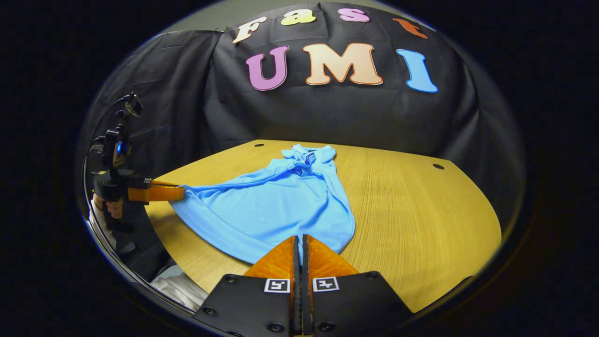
From where this photo was taken, how far away is pixel x=200, y=106?
=> 76.8cm
From where this photo was taken, how far away is pixel x=217, y=205?
=> 28.5cm
depth of pixel x=220, y=207
=> 27.9cm
Range to pixel x=353, y=157?
=> 54.0cm
Next: pixel x=244, y=150 or pixel x=342, y=248, which is closer to the camera?
=> Pixel x=342, y=248
Tell me how far into the scene pixel x=302, y=71 sits, measured from the camera.
=> 57.5cm
